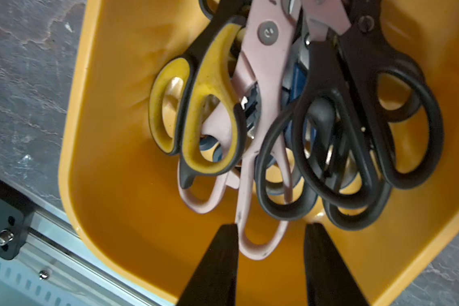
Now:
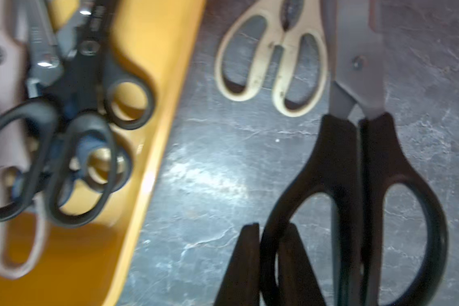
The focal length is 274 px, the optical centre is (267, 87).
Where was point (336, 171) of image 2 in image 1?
moved
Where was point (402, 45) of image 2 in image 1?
out of view
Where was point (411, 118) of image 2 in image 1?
out of view
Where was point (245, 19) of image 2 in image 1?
out of view
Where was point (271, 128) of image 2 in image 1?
out of view
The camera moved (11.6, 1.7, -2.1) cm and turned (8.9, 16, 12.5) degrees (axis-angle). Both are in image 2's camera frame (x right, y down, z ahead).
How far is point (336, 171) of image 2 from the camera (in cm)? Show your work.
In image 1: it moved, so can't triangulate
Depth by eye ≈ 8.5 cm
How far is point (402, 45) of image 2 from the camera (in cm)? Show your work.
In image 1: out of view, so can't triangulate
Depth by eye ≈ 22.7 cm
